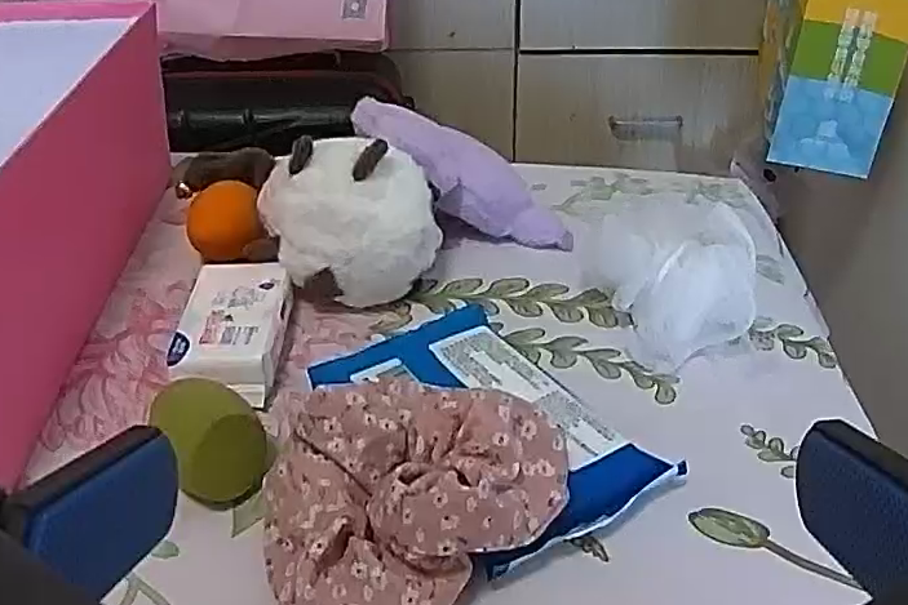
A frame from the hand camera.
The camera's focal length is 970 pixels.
To put the green soft ball @ [215, 432] dead centre, is aiming the camera a bit more to the right the correct fix?
Options: yes | no
no
If the picture were gradually cropped from its left side, which of the orange ball @ [222, 217] or the blue-white packet @ [451, 351] would survive longer?
Options: the blue-white packet | the orange ball
the blue-white packet
If the photo were rotated a quarter turn clockwise, would the green soft ball @ [215, 432] end up nearer the bottom or top?
Options: bottom | top
top
If the white plush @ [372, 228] is to end up where the orange ball @ [222, 217] is now, must it go left or right in the camera view?
Options: right | left
left
